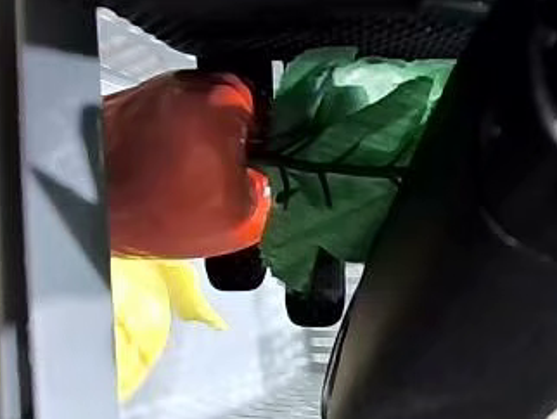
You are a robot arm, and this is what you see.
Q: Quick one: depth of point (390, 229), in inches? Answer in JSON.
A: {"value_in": 2.8}
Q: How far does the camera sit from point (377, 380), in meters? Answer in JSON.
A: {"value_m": 0.079}
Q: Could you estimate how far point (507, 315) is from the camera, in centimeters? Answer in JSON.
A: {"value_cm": 6.1}
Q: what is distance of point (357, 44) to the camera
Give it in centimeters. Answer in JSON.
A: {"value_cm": 7.6}
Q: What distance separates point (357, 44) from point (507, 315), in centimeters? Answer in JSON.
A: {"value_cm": 4.4}
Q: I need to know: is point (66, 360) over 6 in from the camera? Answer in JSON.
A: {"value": false}
